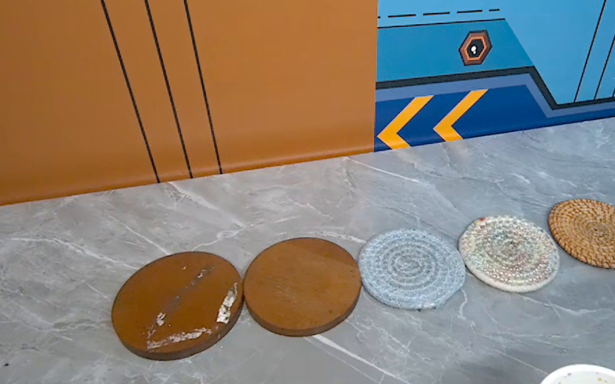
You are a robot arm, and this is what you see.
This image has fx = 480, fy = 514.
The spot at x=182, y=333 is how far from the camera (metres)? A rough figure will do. 0.43
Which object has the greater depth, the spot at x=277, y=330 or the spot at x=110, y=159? spot at x=110, y=159
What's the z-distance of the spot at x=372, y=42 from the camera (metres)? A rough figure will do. 0.59
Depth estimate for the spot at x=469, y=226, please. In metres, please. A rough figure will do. 0.51
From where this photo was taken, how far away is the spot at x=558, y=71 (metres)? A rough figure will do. 0.65
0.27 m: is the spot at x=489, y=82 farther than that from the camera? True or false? true
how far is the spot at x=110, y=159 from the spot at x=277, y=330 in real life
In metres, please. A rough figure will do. 0.31
